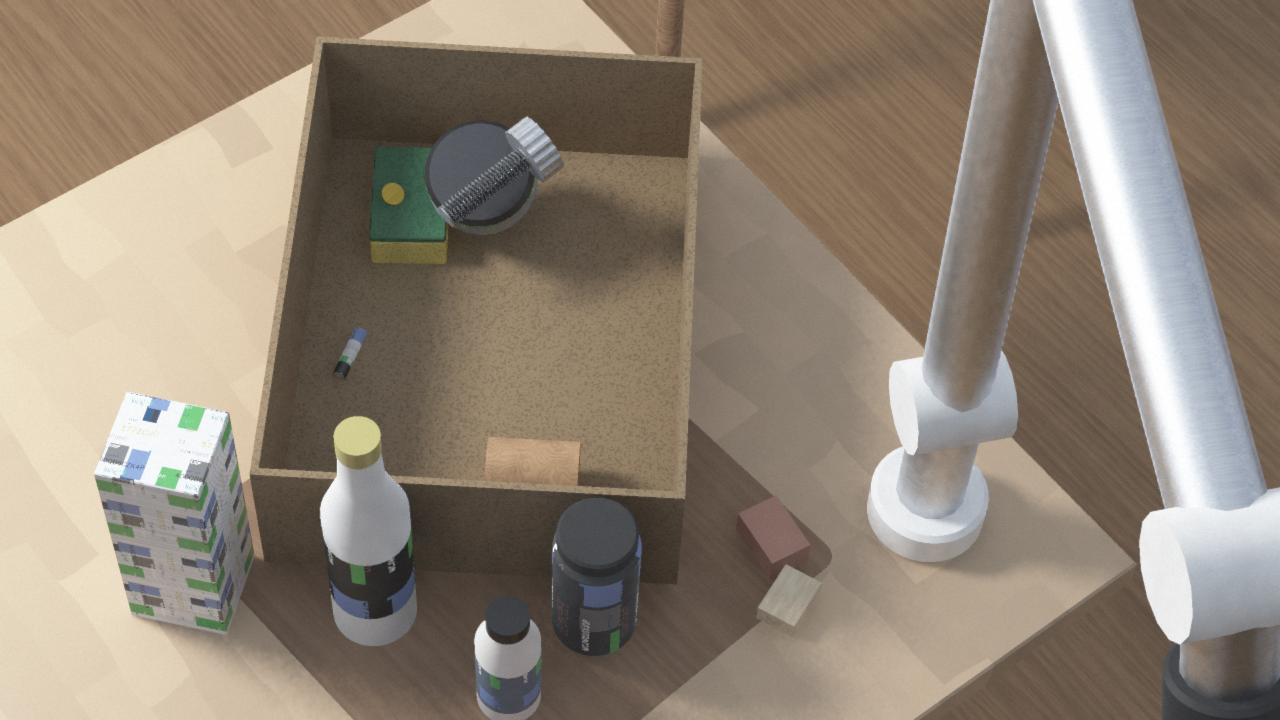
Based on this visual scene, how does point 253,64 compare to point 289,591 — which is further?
point 253,64

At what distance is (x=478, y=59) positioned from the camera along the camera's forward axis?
6.527 feet

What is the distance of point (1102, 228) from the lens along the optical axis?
132.0 centimetres

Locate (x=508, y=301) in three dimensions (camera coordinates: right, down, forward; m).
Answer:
(-0.102, -0.046, 1.992)

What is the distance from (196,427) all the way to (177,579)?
5.23 inches

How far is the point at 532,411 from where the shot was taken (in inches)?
76.17

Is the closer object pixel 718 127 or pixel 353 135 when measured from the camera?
pixel 353 135

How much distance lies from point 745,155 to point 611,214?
87.4 cm

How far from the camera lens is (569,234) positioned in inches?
79.94

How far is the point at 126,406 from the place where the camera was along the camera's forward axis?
170.0 cm

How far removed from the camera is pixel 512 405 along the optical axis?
1.937m

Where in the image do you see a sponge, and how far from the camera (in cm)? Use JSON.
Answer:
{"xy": [408, 219], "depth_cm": 199.0}

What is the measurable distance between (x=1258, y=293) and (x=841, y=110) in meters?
0.513

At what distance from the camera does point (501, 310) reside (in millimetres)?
1987

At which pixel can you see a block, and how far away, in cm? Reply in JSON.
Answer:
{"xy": [772, 536], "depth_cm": 185.7}

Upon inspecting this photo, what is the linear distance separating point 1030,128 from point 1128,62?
0.177 metres

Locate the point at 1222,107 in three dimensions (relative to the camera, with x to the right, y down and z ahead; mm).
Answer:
(675, -293, 2963)

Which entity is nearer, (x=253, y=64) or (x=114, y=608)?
(x=114, y=608)

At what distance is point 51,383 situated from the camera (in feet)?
6.358
